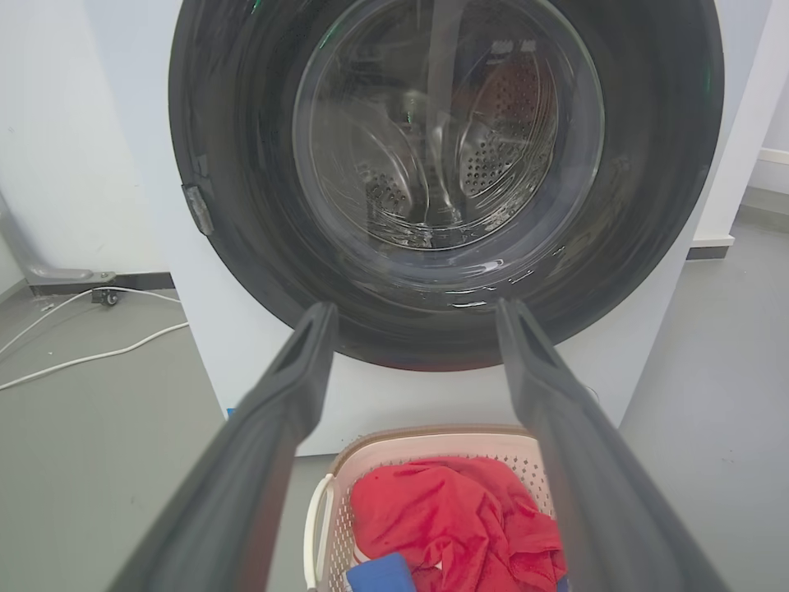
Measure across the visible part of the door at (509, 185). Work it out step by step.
True size ≈ 48.7 cm
Edges: (182, 185), (702, 185)
Apparent size = 702 - 182 = 520 px
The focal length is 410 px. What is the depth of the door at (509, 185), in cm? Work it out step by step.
Depth = focal length * true size / apparent size = 410 * 48.7 / 520 = 38.4 cm
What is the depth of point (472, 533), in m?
0.44
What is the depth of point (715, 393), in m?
0.78
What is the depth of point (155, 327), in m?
0.96
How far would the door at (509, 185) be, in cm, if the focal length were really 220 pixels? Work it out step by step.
Depth = focal length * true size / apparent size = 220 * 48.7 / 520 = 20.6 cm
